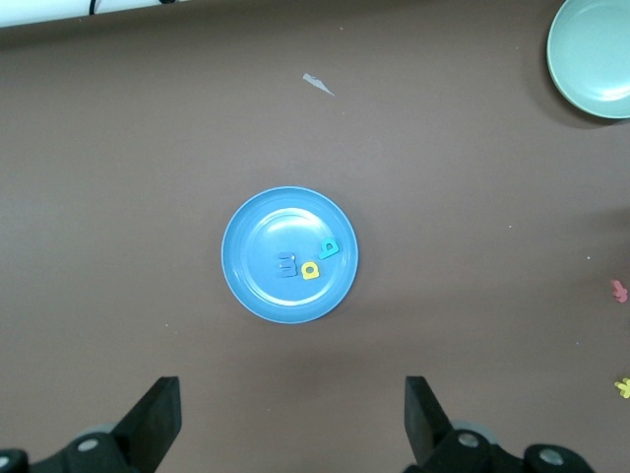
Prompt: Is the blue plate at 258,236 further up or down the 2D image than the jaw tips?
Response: Up

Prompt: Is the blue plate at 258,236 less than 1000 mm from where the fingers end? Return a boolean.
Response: True

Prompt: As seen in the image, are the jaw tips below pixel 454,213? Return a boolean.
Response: True

